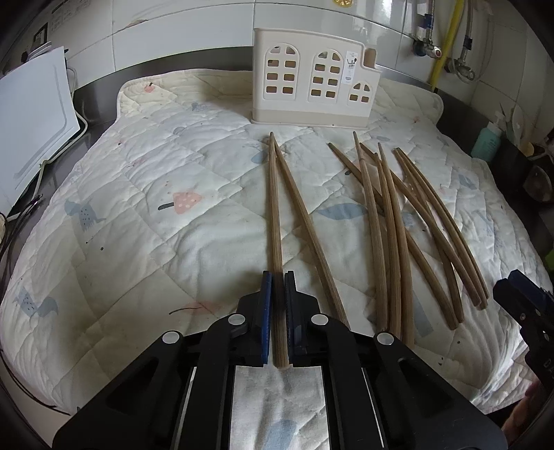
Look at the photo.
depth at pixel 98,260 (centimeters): 12
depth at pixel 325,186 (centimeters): 19
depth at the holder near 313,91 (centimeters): 25
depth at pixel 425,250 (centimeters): 15
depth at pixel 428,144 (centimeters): 32
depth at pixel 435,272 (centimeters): 13
